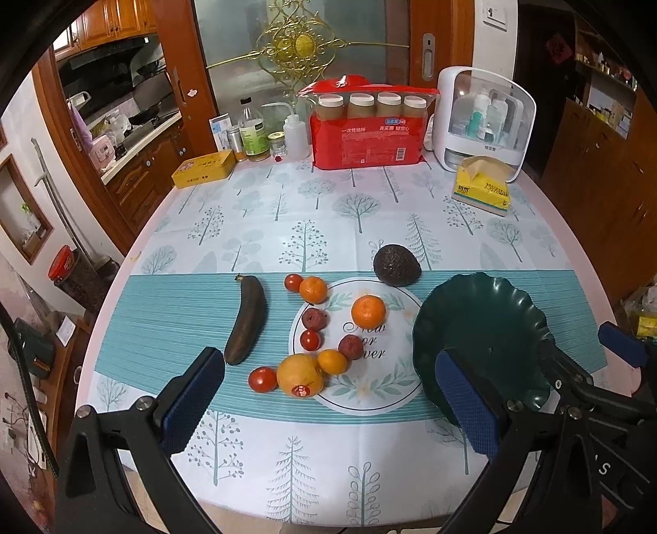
The yellow tissue pack has a depth from the camera of 44 centimeters.
The width across the dark avocado works out to 6 centimeters.
The distance from the overripe banana at x=246, y=324 to the dark avocado at x=396, y=265 is 22 centimeters.
The white storage case is at a depth of 47 centimeters.
